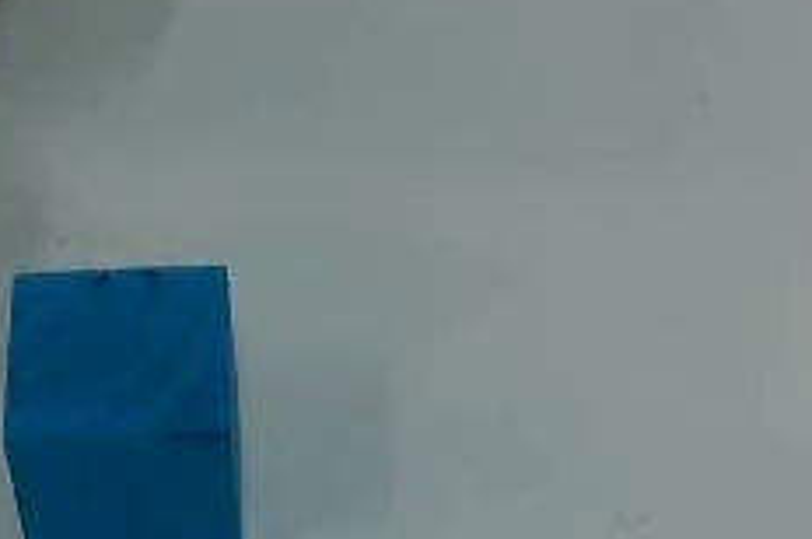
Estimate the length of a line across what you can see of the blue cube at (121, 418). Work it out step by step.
Real size ≈ 4.9 cm
Opposite edges: (4, 423), (235, 414)
Size in the image = √((235 - 4)² + (423 - 414)²) = 231 px
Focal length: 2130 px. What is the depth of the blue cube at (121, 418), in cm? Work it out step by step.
Depth = focal length · real size / size in the image = 2130 · 4.9 / 231 = 45.2 cm
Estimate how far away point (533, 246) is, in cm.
54.4
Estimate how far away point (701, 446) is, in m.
0.500
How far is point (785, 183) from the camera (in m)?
0.554
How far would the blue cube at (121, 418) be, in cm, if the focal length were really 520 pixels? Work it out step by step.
Depth = focal length · real size / size in the image = 520 · 4.9 / 231 = 11.0 cm
